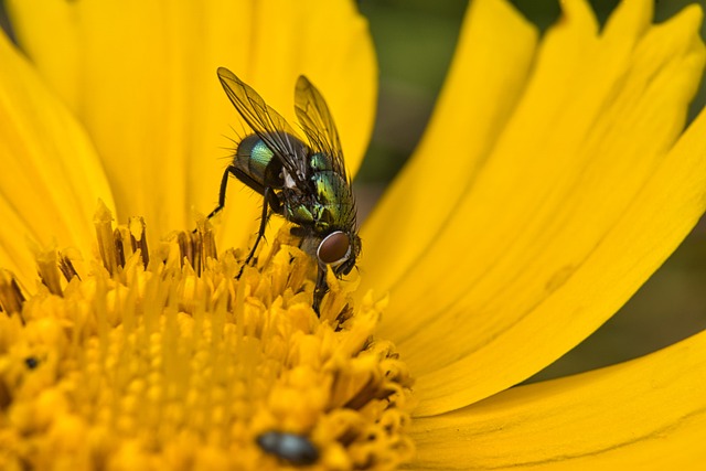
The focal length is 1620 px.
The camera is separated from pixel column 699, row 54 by 2.9 inches.
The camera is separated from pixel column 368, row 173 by 3.7 inches.
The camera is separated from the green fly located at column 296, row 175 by 2.8 inches.
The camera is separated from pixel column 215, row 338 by 2.5 inches.
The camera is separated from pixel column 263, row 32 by 3.2 inches.
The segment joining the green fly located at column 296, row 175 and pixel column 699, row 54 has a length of 0.8 inches.
